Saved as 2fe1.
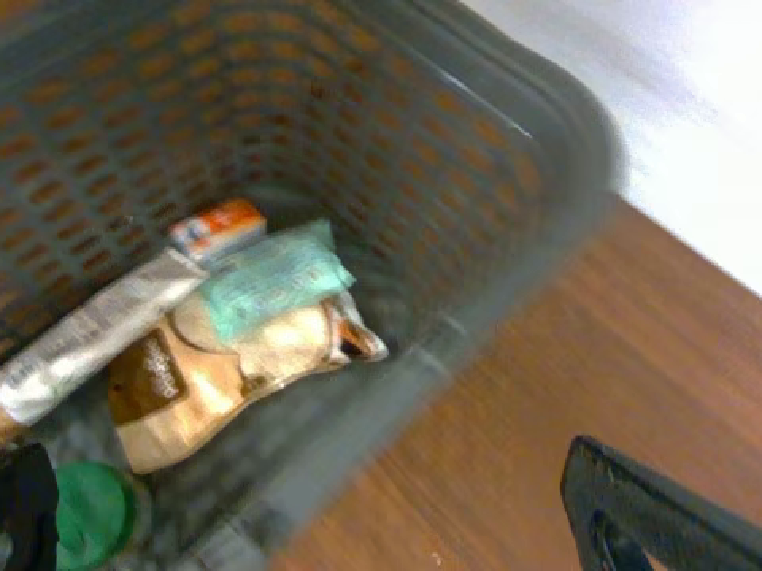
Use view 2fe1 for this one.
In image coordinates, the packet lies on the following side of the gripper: left.
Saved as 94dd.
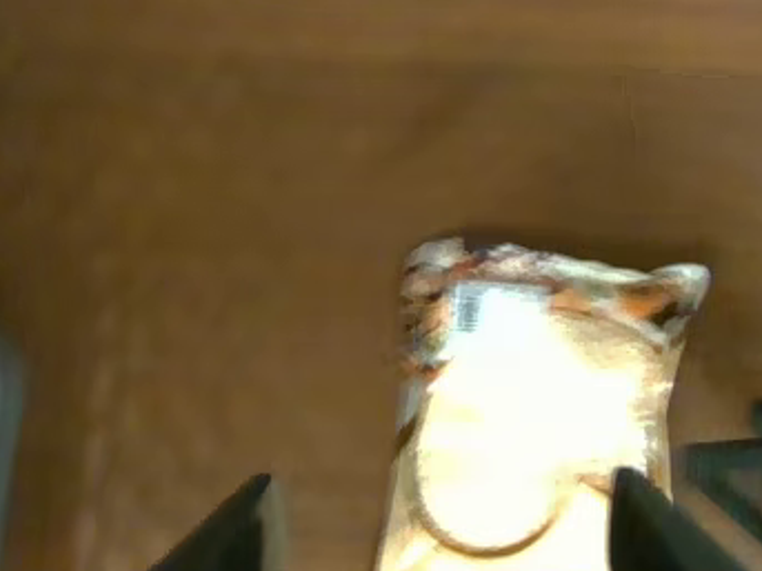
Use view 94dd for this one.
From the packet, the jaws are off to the left as seen in the photo.
